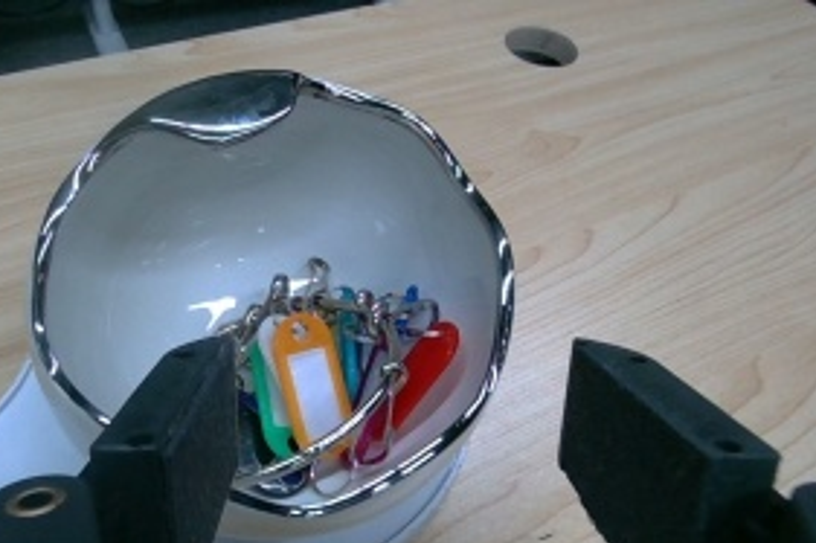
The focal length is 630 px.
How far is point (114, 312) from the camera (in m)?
0.20
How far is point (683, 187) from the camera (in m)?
0.34
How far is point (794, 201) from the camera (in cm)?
34.6
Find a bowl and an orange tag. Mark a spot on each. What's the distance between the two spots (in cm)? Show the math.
Bowl: pixel (268, 178), depth ≈ 21.6 cm
Orange tag: pixel (303, 344), depth ≈ 20.1 cm
Gap across the image ≈ 5.8 cm
Depth gap = 21.6 - 20.1 = 1.5 cm
Total distance = sqrt(gap across the image^2 + depth gap^2) = sqrt(5.8^2 + 1.5^2) = 6.0 cm
